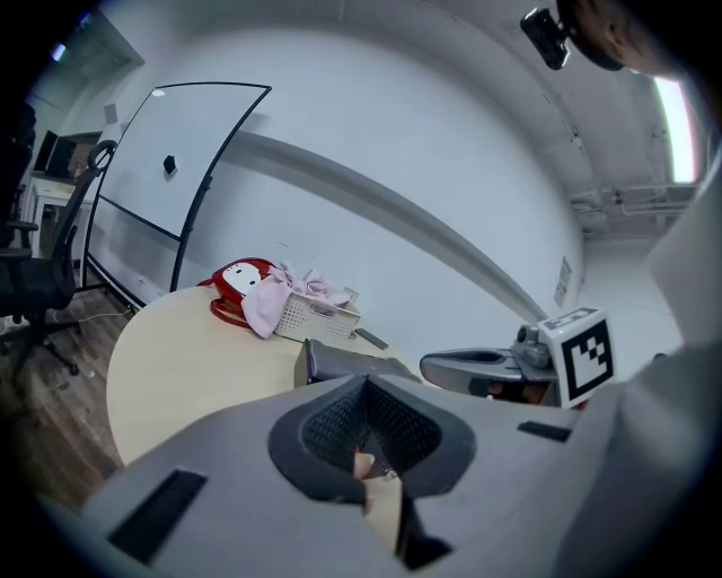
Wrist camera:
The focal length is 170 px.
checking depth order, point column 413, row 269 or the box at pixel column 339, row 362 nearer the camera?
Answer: box at pixel column 339, row 362
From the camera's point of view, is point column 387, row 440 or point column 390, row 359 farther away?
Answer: point column 390, row 359
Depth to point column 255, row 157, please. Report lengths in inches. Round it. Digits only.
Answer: 30
